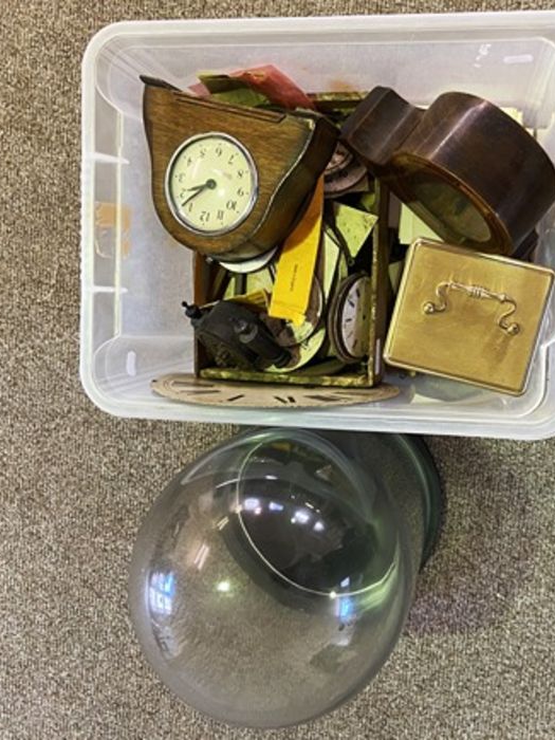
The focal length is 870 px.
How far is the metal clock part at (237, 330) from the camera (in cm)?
77.7
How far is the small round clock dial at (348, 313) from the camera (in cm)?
81.2
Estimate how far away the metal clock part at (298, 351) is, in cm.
82.2
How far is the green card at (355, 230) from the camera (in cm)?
81.2
